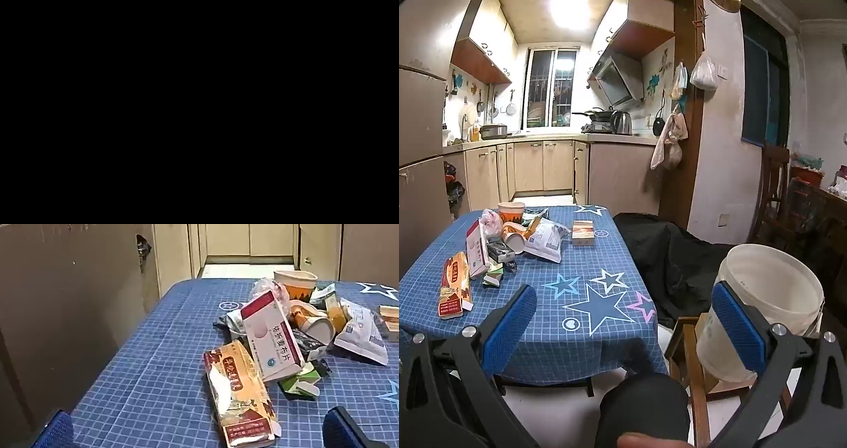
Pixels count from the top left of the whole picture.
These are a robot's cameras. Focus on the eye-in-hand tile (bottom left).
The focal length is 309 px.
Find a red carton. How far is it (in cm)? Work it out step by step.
Location: (239, 397)
Endpoints: (213, 406), (266, 388)
Apparent span = sqrt((266 - 213)**2 + (406 - 388)**2) = 56 px
Real span ~ 6.7 cm
Depth = focal length * real span / apparent span = 309 * 6.7 / 56 = 37.0 cm
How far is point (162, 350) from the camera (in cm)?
49.7
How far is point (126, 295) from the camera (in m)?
0.870
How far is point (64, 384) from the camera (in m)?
0.594
